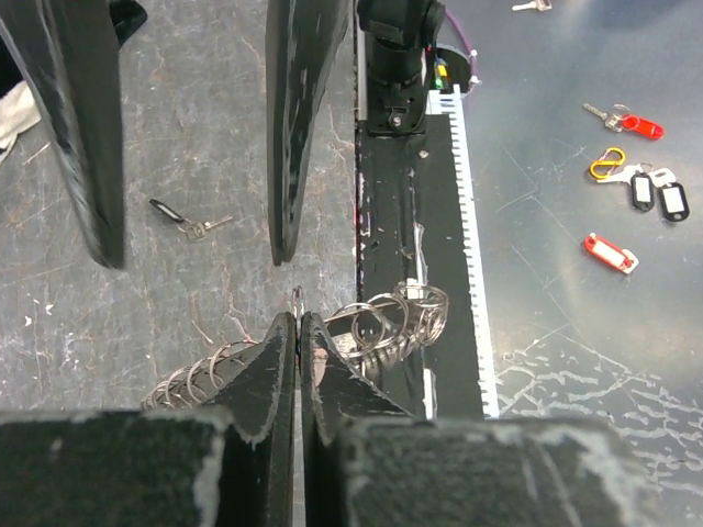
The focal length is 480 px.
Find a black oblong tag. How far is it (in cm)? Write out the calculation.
Location: (674, 203)
Endpoints: (669, 183), (678, 221)
Size in the image = √((678 − 669)² + (221 − 183)²) = 39 px
Physical size ≈ 4.3 cm
Depth = focal length × physical size / size in the image = 480 × 4.3 / 39 = 52.9 cm
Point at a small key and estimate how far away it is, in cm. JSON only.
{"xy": [196, 230], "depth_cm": 53.6}
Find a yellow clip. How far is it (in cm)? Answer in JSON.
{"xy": [610, 164], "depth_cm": 54.1}
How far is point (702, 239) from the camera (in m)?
0.50
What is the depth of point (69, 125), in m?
0.09
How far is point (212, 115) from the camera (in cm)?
60.1
